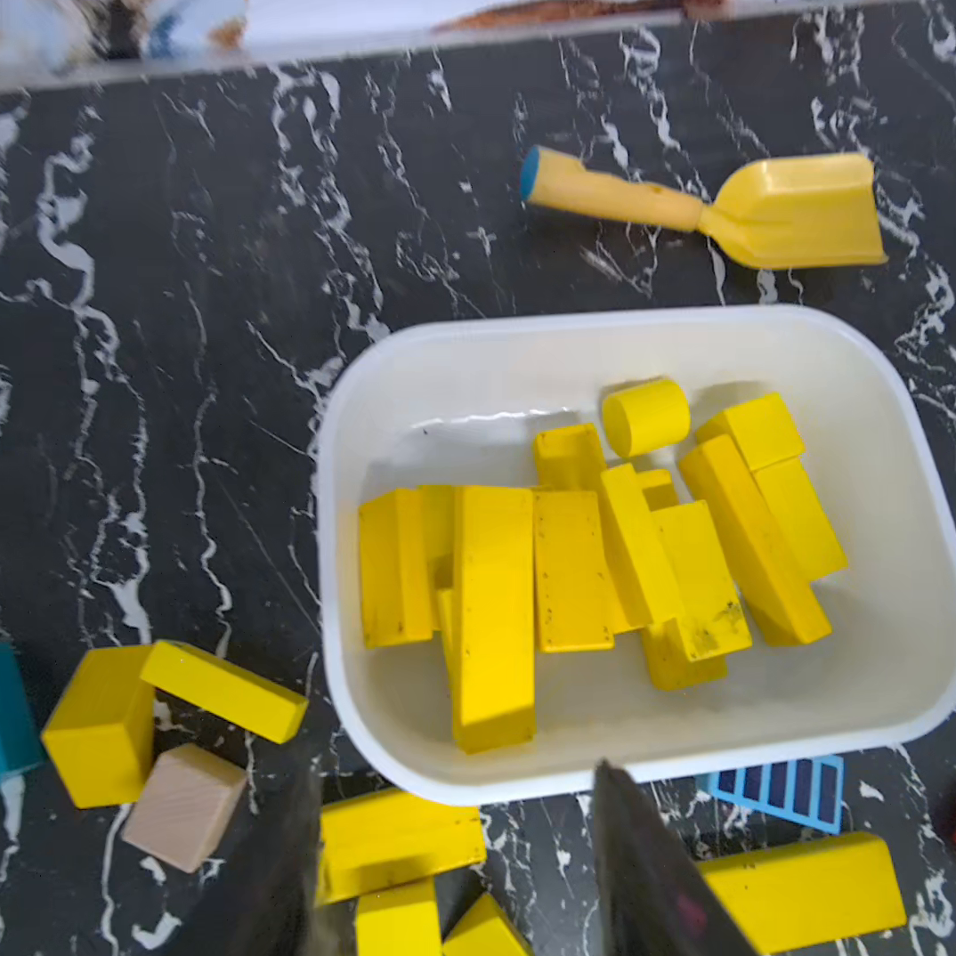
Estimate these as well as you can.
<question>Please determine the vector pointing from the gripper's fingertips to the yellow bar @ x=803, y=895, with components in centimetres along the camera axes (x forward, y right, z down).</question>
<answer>14.4, 13.7, 11.1</answer>
